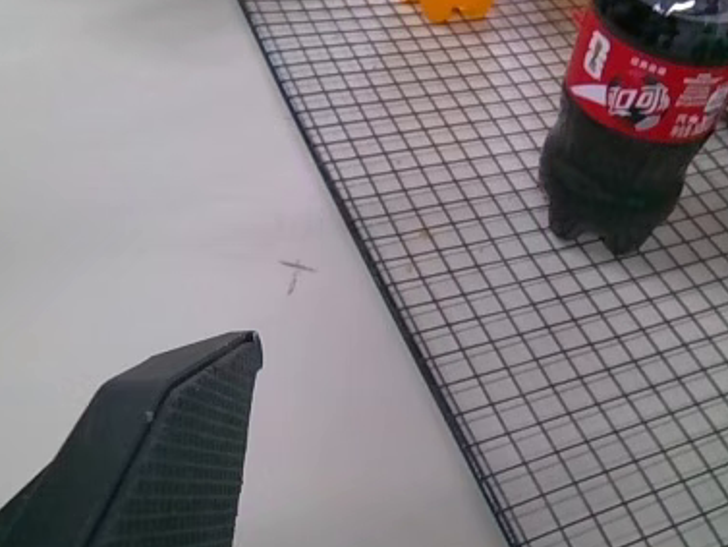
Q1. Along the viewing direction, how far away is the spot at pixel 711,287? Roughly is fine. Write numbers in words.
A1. thirty-one centimetres

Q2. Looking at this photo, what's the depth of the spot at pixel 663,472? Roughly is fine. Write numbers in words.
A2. twenty-five centimetres

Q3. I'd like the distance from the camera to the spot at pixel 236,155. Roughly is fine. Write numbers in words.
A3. thirty-five centimetres

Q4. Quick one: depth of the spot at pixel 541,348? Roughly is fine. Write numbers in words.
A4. twenty-nine centimetres

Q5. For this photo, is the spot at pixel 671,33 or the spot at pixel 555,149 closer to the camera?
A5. the spot at pixel 671,33

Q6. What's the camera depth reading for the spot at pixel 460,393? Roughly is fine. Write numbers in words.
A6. twenty-seven centimetres

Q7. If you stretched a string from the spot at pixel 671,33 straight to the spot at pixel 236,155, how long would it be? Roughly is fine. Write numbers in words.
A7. nineteen centimetres

